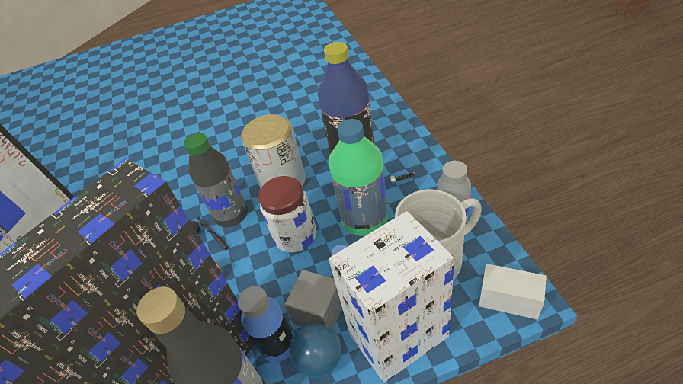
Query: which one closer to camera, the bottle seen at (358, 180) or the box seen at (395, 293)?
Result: the box
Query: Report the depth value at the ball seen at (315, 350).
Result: 49.2 cm
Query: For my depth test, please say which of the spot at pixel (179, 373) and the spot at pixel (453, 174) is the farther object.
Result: the spot at pixel (453, 174)
